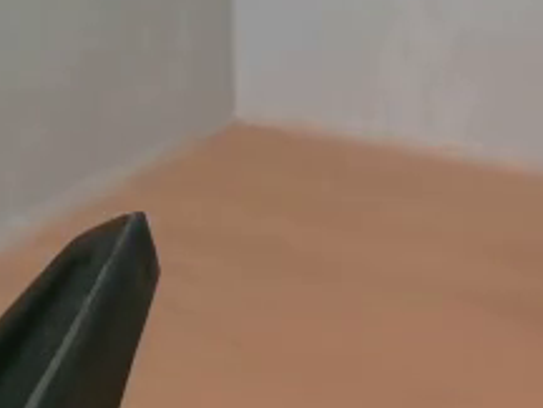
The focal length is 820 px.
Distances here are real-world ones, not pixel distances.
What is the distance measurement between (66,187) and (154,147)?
0.130 meters

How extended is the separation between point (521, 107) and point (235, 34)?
354 millimetres

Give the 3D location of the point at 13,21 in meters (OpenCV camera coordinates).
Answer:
(-0.204, -0.146, 0.711)

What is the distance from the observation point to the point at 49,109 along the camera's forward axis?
0.762 meters

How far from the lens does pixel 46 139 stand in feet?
2.513

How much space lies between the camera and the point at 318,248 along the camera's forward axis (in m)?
0.684

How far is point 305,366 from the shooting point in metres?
0.529

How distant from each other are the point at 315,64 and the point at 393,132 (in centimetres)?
12.2

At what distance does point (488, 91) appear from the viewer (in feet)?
2.933

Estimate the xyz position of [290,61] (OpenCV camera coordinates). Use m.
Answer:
(0.027, -0.169, 0.999)

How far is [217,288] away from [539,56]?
0.456 m

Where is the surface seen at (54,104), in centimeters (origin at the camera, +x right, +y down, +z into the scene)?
(-18.7, -8.6, 76.4)

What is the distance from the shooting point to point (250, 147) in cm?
91.8

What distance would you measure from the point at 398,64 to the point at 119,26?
30.9cm

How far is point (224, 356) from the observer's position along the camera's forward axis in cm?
54.1

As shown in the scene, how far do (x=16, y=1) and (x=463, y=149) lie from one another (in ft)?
1.585

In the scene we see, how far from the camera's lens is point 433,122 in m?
0.939

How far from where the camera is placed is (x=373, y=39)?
36.90 inches
